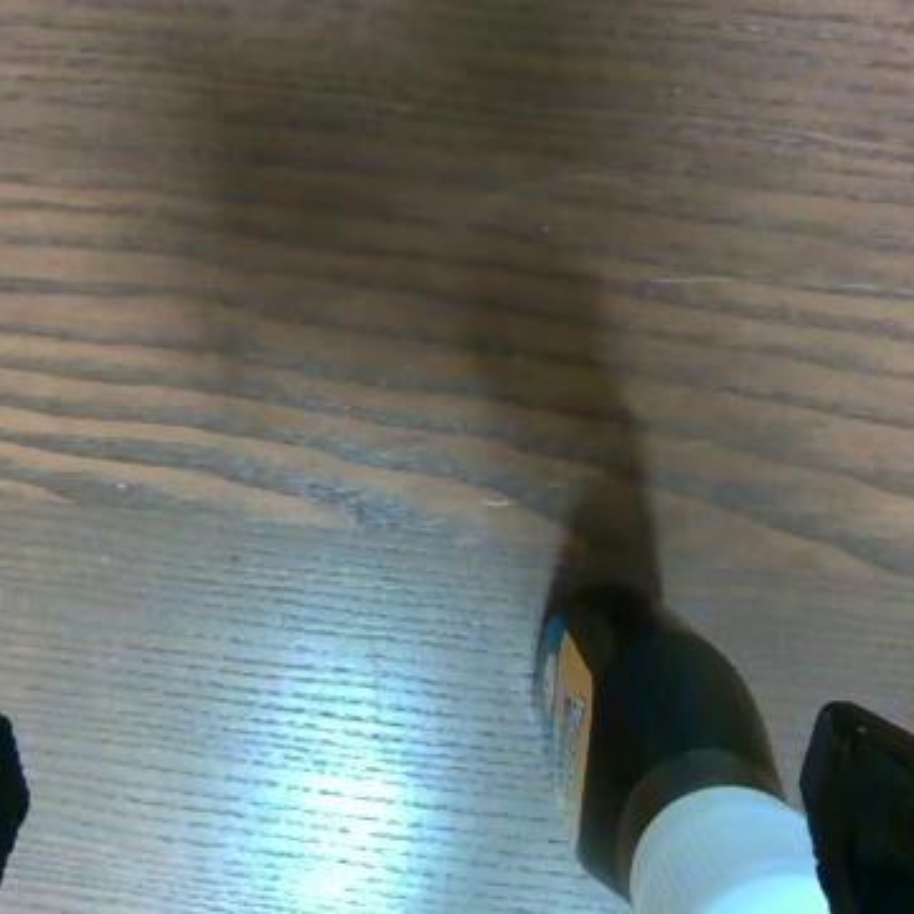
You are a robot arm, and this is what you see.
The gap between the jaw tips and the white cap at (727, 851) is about 48 mm.
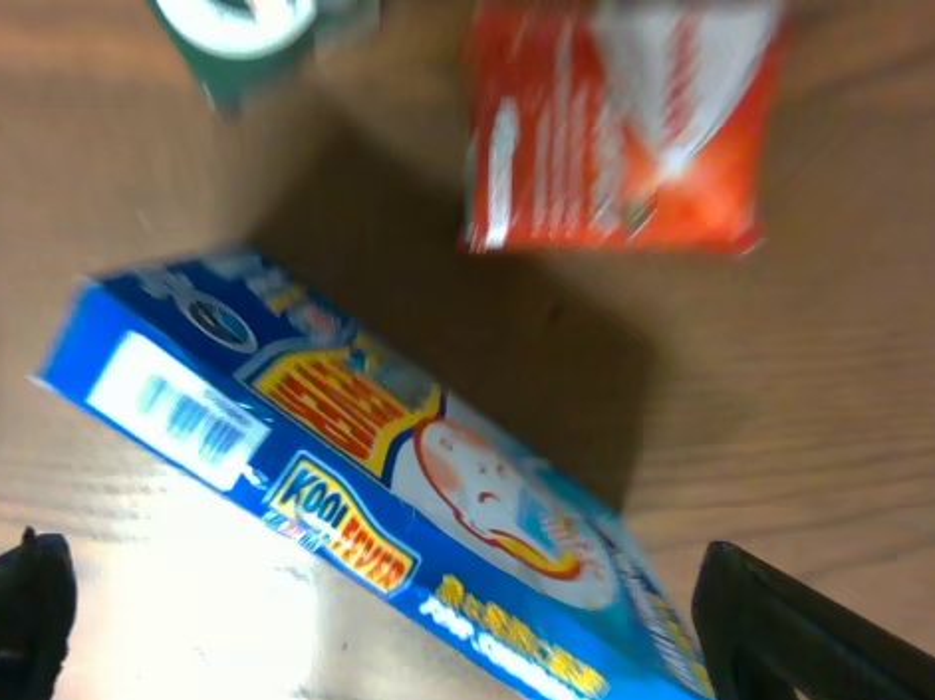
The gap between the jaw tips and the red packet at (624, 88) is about 154 mm.
